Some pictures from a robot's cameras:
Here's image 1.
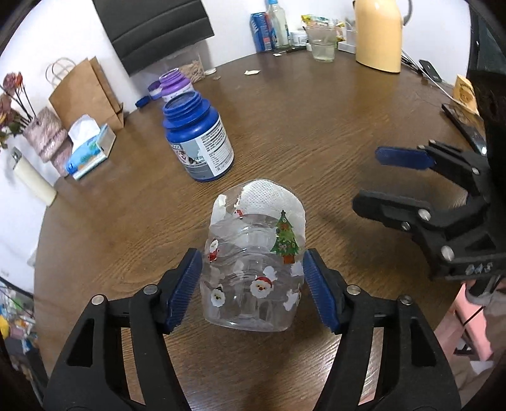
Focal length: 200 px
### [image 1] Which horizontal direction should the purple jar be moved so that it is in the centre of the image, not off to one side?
right

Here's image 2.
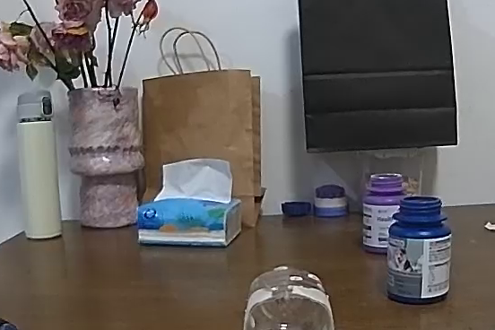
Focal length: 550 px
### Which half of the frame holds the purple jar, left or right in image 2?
right

